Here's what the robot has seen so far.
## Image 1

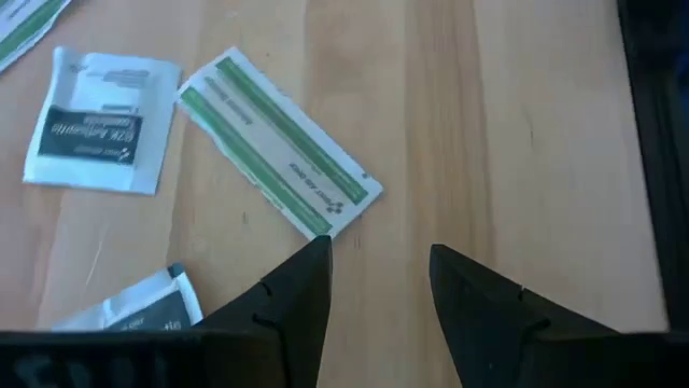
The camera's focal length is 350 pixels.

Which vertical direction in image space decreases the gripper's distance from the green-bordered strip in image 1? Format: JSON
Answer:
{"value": "up"}
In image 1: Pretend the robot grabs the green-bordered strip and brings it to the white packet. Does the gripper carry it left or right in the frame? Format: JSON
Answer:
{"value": "left"}
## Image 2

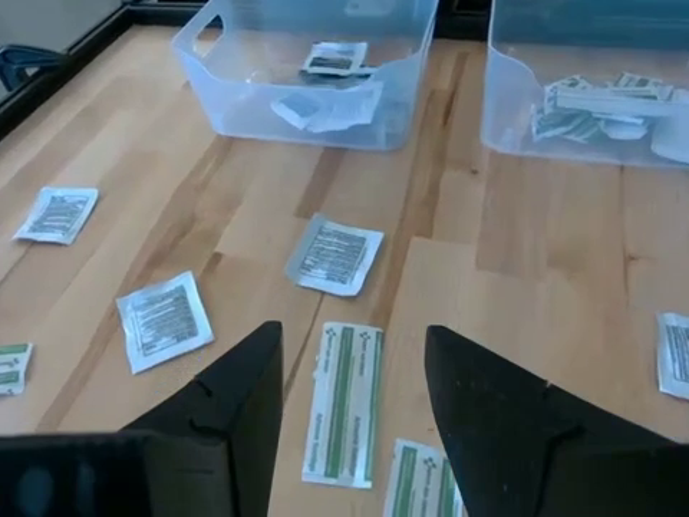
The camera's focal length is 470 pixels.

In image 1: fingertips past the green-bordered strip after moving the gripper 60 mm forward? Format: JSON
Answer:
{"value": true}
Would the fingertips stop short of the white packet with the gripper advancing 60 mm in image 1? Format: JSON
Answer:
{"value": false}
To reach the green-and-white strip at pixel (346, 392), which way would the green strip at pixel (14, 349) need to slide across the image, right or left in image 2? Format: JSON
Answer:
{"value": "right"}
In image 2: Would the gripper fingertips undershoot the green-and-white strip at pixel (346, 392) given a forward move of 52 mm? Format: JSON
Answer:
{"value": true}
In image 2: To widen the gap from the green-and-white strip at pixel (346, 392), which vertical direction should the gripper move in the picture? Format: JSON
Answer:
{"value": "up"}
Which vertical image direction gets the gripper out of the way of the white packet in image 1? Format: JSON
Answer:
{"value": "down"}
